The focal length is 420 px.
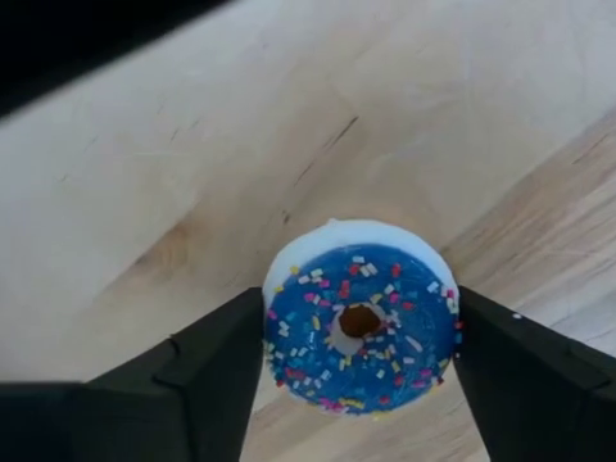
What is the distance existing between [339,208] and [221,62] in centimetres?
4.4

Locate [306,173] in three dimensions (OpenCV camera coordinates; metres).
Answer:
(0.000, -0.014, 0.104)

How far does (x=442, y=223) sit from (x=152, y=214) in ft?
0.25

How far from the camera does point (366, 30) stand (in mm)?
90

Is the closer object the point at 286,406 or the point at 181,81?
the point at 181,81

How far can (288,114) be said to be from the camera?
0.324ft

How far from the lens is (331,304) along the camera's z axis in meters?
0.09

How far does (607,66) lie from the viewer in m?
0.09

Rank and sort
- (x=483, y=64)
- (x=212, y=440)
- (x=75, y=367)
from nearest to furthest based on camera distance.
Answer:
(x=212, y=440) < (x=483, y=64) < (x=75, y=367)

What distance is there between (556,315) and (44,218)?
145mm

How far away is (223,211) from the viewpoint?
0.11m

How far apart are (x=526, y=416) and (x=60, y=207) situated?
0.389 ft

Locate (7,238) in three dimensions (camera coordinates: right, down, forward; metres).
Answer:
(-0.084, 0.002, 0.118)

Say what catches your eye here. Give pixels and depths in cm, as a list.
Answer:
- blue donut [359,322]: 9.8 cm

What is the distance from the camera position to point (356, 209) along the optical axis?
0.11 m

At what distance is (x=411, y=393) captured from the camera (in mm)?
96

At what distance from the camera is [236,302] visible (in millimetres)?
95

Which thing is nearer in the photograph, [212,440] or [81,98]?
[212,440]
